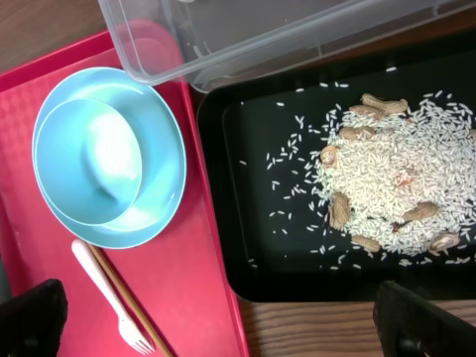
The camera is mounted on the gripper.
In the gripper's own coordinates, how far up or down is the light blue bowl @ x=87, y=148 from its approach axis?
In gripper coordinates, the vertical correction needed to align with the light blue bowl @ x=87, y=148 is 1.7 in down.

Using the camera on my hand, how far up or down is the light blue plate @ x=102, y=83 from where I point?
Go 0.9 in up.

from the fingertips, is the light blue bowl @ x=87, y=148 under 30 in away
Yes.

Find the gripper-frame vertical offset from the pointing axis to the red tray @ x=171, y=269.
The up/down move of the end effector in its own frame that lines it up with the red tray @ x=171, y=269 is 6.4 in down.

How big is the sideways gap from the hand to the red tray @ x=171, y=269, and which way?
Roughly 2.1 in left.

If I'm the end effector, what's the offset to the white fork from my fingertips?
Approximately 4.2 in left, 9.6 in down and 7.4 in forward.

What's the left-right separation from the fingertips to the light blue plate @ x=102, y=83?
Maybe 4.7 in left.

